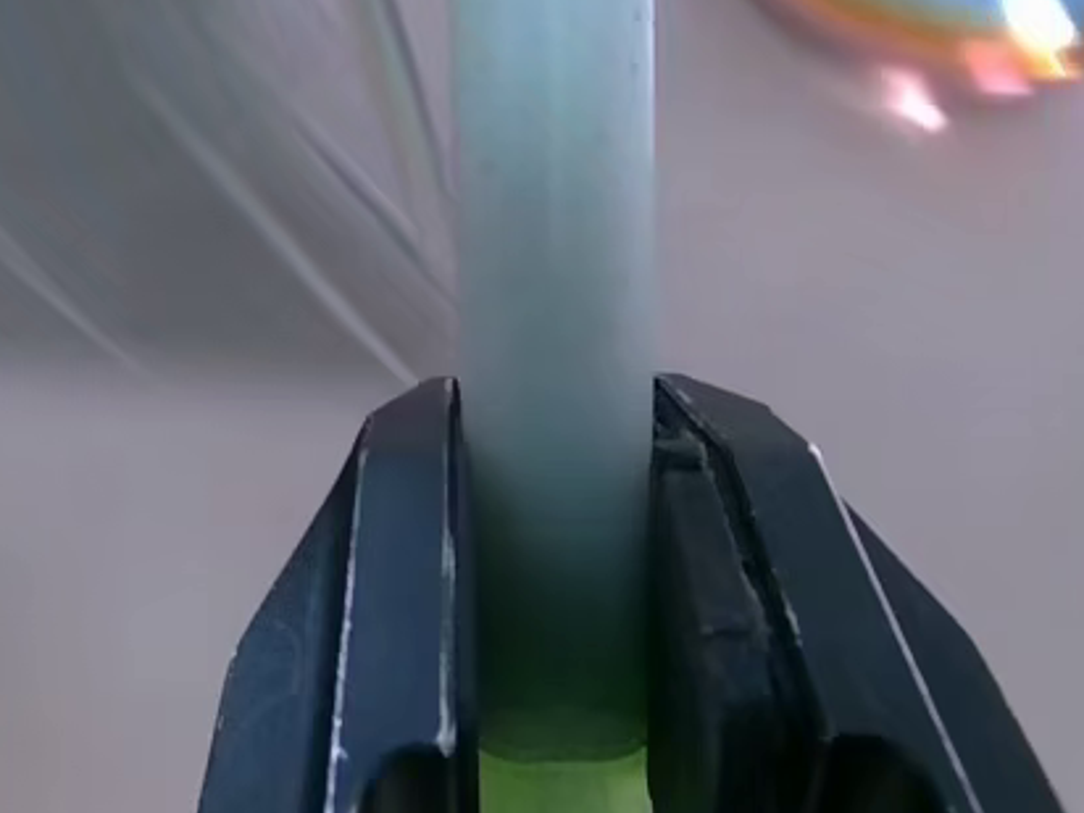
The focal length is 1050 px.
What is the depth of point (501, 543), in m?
0.08
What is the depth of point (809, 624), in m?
0.06
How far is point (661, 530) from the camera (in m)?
0.07
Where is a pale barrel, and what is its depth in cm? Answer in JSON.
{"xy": [548, 209], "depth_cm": 7.5}
